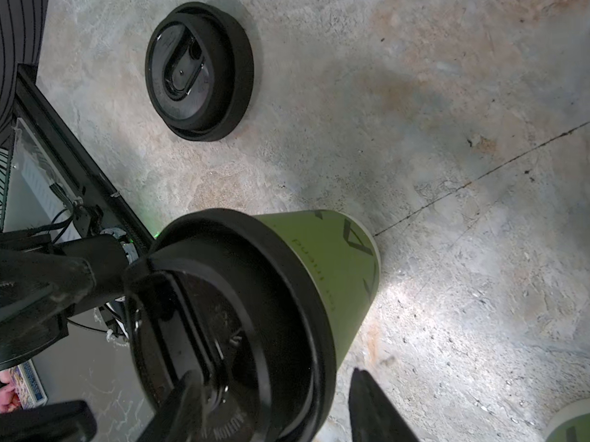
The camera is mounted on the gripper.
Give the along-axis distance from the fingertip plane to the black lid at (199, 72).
6.7 inches
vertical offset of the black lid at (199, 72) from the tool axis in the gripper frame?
up 2.5 inches
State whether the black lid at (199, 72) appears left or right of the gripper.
left
